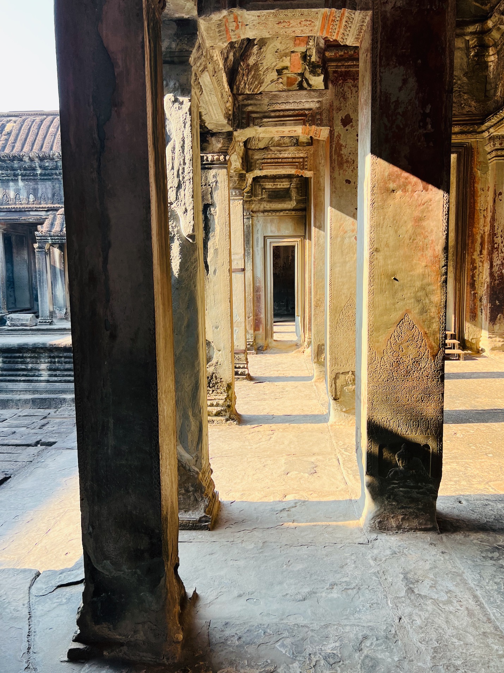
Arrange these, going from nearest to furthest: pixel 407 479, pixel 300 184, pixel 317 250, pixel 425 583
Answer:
pixel 425 583
pixel 407 479
pixel 317 250
pixel 300 184

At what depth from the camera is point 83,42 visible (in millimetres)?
1876

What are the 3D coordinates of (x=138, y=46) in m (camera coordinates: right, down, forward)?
(-0.45, -1.14, 1.86)

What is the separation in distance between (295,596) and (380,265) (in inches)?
78.3

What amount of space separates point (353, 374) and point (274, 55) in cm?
393

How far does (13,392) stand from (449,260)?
9946 millimetres

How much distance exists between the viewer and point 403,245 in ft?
9.79

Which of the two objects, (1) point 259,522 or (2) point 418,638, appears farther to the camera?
(1) point 259,522

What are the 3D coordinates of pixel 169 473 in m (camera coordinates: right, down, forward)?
(-0.39, 0.65, 2.25)

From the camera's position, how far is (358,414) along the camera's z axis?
344 cm

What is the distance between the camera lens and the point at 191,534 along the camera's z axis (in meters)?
3.26

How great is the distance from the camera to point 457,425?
5.47 meters

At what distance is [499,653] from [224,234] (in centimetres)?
473

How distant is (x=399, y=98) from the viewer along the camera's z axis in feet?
9.30

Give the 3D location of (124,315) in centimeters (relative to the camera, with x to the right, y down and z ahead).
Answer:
(-54, -9, 200)

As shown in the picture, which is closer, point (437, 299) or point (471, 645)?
point (471, 645)

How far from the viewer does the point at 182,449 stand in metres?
3.37

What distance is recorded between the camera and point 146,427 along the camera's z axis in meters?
2.05

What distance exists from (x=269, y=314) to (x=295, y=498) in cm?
986

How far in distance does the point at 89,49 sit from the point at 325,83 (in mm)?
4497

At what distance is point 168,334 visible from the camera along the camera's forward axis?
2267 mm

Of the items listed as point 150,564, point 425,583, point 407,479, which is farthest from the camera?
point 407,479
